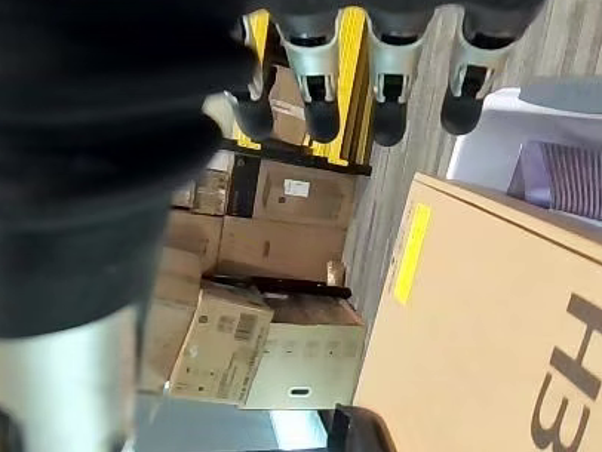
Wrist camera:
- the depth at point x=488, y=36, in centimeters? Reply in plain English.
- Seen from the camera, point x=488, y=36 lies at a depth of 11.0 centimeters.
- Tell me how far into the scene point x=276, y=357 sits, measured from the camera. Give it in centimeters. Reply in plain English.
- Point x=276, y=357 lies at roughly 155.9 centimeters from the camera.
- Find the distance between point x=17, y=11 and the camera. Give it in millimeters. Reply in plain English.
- Along the camera's viewing axis, point x=17, y=11 is 48 millimeters out.
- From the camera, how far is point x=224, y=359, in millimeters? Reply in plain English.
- From where the picture was taken, point x=224, y=359 is about 1525 millimeters away.
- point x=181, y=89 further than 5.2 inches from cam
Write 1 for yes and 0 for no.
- 0
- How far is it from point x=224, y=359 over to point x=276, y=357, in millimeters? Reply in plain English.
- Going straight from point x=224, y=359 to point x=276, y=357 covers 168 millimeters.
